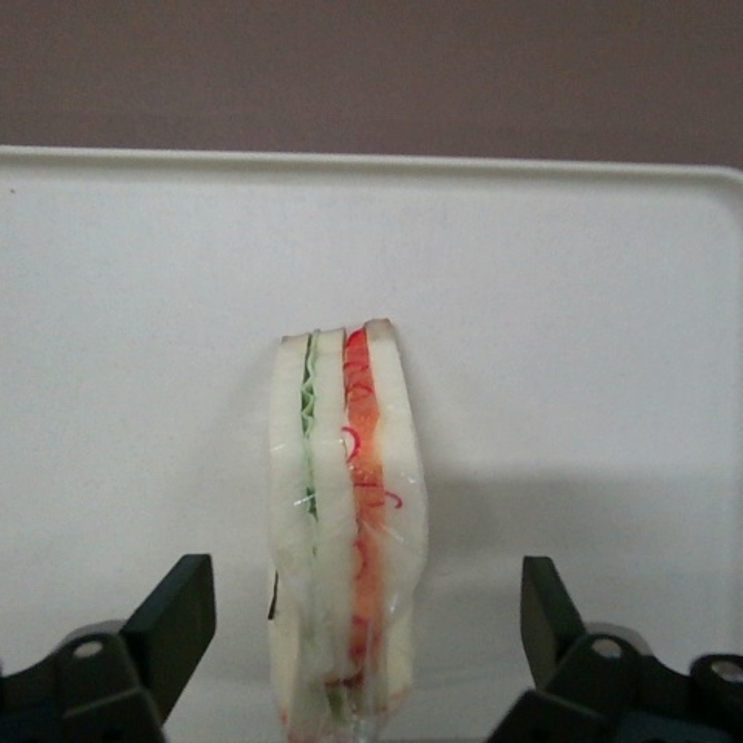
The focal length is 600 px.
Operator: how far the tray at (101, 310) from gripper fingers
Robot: 16.6 cm
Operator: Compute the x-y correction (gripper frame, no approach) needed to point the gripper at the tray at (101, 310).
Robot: left 11.8 cm, up 6.6 cm
